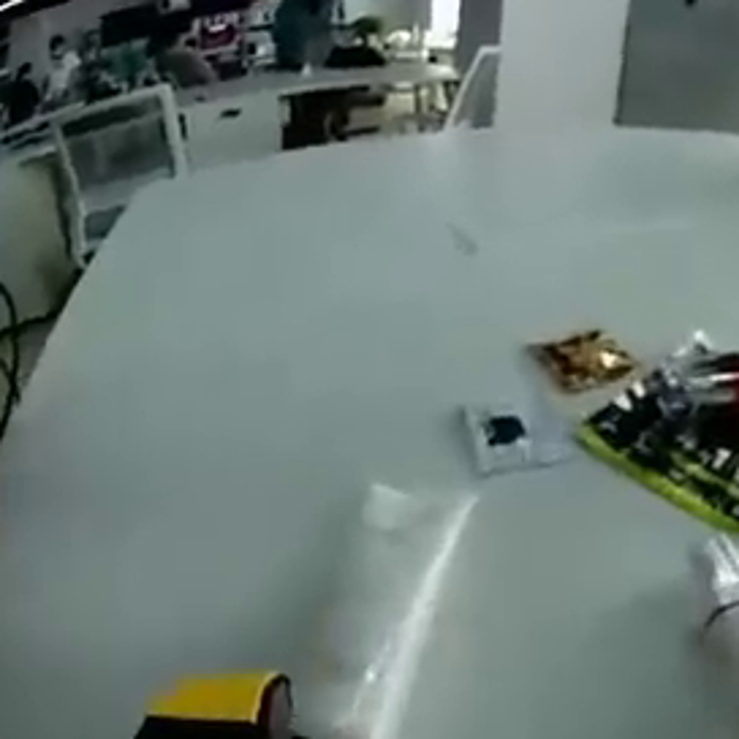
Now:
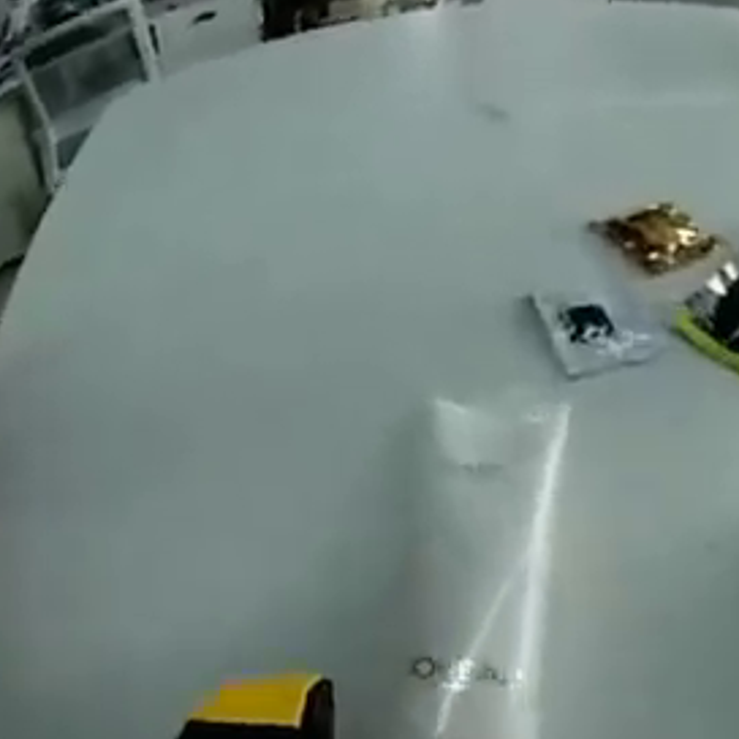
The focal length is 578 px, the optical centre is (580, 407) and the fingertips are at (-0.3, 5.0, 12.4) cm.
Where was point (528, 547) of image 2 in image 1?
[420, 594]
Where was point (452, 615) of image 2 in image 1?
[353, 643]
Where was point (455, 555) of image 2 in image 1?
[363, 599]
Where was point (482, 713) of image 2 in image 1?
[359, 707]
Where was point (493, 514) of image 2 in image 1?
[397, 571]
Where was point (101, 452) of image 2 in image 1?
[104, 497]
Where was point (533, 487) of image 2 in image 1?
[432, 552]
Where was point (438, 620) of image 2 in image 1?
[342, 648]
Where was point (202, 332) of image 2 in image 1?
[197, 412]
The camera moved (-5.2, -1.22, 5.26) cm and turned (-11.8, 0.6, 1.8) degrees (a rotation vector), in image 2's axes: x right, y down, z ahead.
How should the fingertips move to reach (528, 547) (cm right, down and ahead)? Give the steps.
Same point in image 1: (420, 594)
Lens distortion: too large to triangulate
Estimated depth ~ 18.8 cm
Right of the camera = (x - centre x) * depth / focal length = (528 - 580) * 18.8 / 578 = -1.7 cm
Down from the camera = (y - centre y) * depth / focal length = (547 - 407) * 18.8 / 578 = 4.6 cm
Offset = (right, down, depth) - fingertips = (-1.7, 4.6, 18.8) - (-0.3, 5.0, 12.4) = (-1.4, -0.4, 6.4) cm
Between the fingers? no
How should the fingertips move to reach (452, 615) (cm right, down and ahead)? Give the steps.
Same point in image 1: (353, 643)
Lens distortion: too large to triangulate
Estimated depth ~ 16.3 cm
Right of the camera ~ -3.9 cm
Down from the camera ~ 6.3 cm
Offset = (right, down, depth) - fingertips = (-3.9, 6.3, 16.3) - (-0.3, 5.0, 12.4) = (-3.6, 1.3, 3.9) cm
Between the fingers? no
